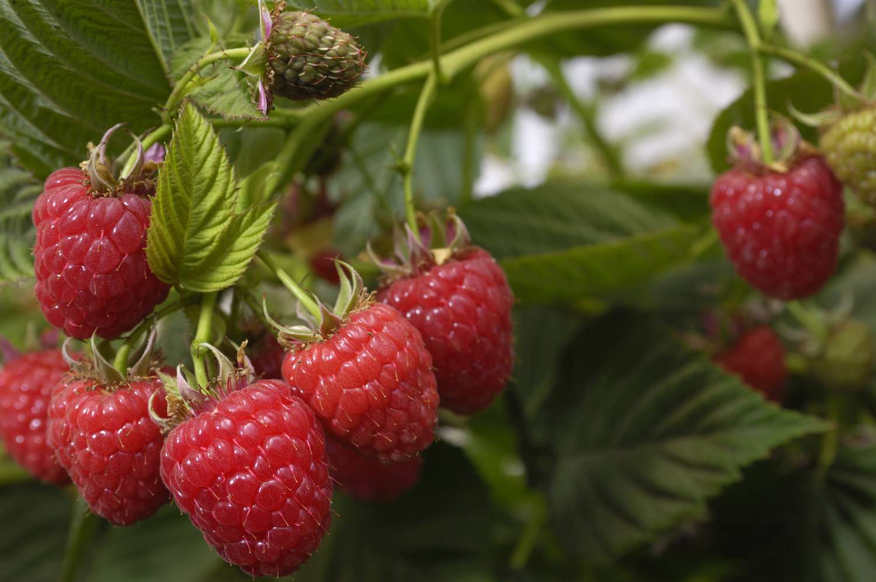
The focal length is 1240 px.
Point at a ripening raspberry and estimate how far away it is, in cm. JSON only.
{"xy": [94, 249], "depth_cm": 16.6}
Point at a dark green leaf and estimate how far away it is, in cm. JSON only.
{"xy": [557, 218], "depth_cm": 25.8}
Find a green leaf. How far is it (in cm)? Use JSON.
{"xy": [648, 434], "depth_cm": 25.5}
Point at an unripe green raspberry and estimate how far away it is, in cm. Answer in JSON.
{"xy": [311, 58], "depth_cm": 16.4}
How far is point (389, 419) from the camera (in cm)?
17.1
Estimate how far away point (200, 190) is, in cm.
17.1
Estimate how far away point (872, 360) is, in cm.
25.9
